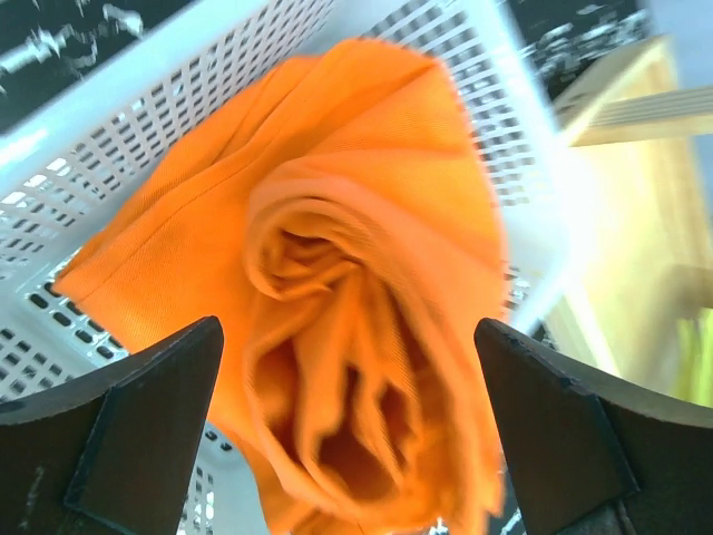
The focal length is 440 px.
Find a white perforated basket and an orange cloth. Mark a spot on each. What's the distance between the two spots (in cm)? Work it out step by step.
White perforated basket: at (72, 162), depth ≈ 18.3 cm
Orange cloth: at (323, 217), depth ≈ 20.8 cm
Difference across the image ≈ 10.7 cm
Depth difference = 20.8 - 18.3 = 2.5 cm
Total distance = sqrt(difference across the image^2 + depth difference^2) = sqrt(10.7^2 + 2.5^2) = 11.0 cm
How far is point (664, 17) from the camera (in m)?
0.47
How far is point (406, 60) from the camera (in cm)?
26.6
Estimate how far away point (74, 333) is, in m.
0.26
